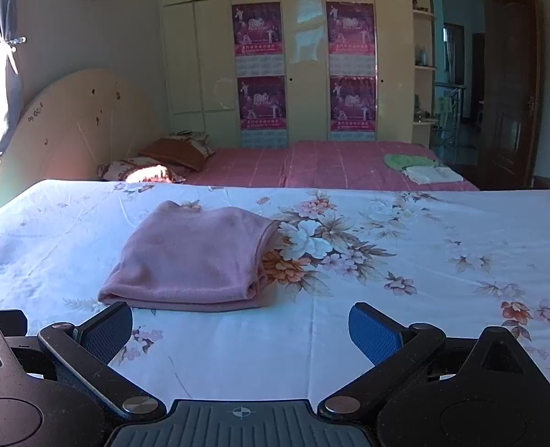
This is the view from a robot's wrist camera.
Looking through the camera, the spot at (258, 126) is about 2.84 meters away.
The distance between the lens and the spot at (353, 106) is 2.73 meters.
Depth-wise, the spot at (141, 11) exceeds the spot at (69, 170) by 0.68 meters.
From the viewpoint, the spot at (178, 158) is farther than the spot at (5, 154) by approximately 1.02 meters.
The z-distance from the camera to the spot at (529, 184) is 2.63 meters.
